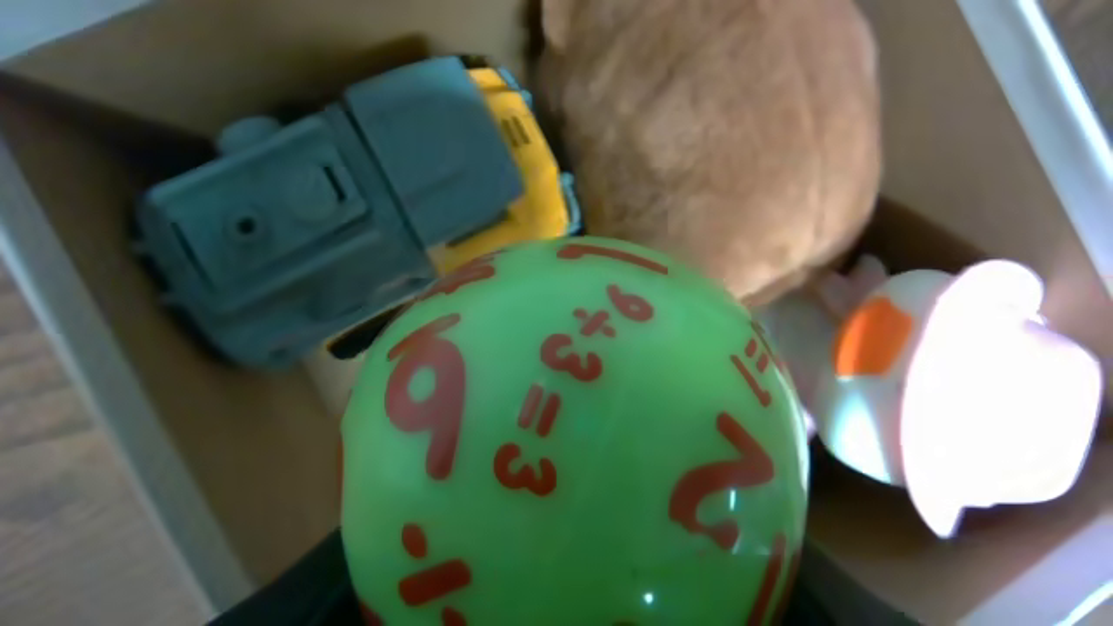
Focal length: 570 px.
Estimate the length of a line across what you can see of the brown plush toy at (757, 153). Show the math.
Real span ≈ 7.3 cm
Edges: (566, 153), (880, 153)
Span in pixels = 880 - 566 = 314 px
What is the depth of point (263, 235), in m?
0.12
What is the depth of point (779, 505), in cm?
6.4
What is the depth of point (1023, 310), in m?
0.12
